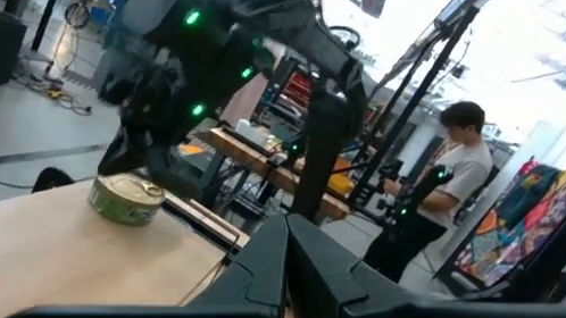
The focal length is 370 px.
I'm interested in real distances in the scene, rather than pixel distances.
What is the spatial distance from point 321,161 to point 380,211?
1567 mm

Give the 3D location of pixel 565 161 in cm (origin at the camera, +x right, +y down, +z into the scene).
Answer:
(305.5, 3.4, 420.6)

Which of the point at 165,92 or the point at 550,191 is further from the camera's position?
the point at 550,191

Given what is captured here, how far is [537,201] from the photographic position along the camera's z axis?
4.015m

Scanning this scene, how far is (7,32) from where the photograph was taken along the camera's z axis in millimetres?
2809

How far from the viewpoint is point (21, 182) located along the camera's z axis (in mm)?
1988

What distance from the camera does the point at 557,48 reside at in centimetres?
421.9

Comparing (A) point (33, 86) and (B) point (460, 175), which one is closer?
(B) point (460, 175)

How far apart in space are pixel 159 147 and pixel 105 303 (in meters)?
0.144

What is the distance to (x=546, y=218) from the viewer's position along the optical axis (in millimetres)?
3695

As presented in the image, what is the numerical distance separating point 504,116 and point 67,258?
5407 millimetres

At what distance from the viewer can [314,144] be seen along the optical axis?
0.590 meters

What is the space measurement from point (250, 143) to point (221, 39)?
1.737 meters

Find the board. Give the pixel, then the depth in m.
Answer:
[25,262], 0.292 m

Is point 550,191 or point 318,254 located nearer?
point 318,254

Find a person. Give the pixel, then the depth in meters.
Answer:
(447,189), 1.795 meters

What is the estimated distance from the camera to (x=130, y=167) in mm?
373

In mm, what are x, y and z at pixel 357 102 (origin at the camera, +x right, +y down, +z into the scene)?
(101, -77, 518)

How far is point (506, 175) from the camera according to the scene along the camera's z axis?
484.5 centimetres
